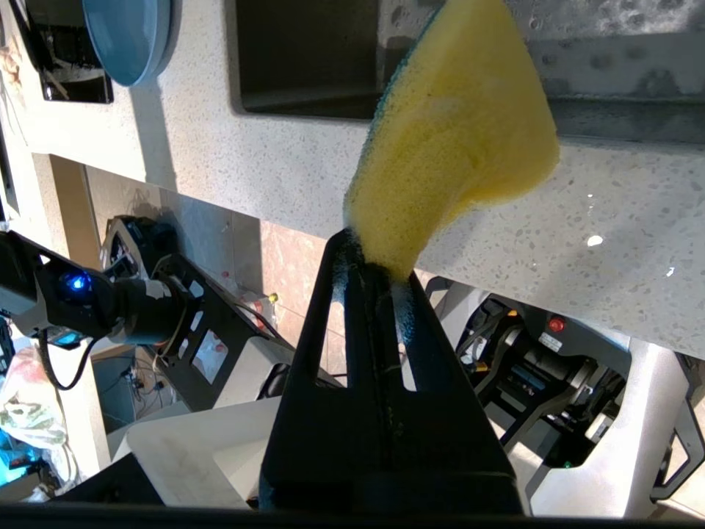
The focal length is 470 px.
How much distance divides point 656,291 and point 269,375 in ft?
1.29

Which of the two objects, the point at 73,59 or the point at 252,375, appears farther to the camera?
the point at 73,59

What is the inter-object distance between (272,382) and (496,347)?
67.4cm

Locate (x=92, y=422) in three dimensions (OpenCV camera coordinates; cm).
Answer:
(-75.0, 45.6, 130.2)

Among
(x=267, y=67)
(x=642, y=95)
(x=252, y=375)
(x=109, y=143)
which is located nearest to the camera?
(x=642, y=95)

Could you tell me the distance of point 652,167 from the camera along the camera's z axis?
240 mm

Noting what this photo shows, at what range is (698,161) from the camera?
22.8 centimetres

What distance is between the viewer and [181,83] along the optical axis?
514mm

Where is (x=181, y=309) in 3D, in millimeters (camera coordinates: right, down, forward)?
(-230, 61, 621)

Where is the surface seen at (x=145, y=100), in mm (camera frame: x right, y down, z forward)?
(-263, -208, 580)

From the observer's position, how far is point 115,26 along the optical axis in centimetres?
56.7

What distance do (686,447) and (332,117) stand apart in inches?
34.74

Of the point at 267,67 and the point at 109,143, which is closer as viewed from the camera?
the point at 267,67

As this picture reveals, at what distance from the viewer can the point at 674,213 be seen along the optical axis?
0.24 meters

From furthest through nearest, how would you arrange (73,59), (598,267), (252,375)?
(73,59), (252,375), (598,267)

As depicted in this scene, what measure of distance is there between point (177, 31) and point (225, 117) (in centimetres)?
11.6

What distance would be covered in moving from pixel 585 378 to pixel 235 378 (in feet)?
2.46

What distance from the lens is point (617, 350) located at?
89.6 centimetres

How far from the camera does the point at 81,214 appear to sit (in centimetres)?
323.8

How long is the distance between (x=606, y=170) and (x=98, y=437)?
1486 millimetres

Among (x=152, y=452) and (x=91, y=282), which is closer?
(x=152, y=452)

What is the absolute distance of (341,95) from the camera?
1.798 ft

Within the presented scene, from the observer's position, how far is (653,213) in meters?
0.24
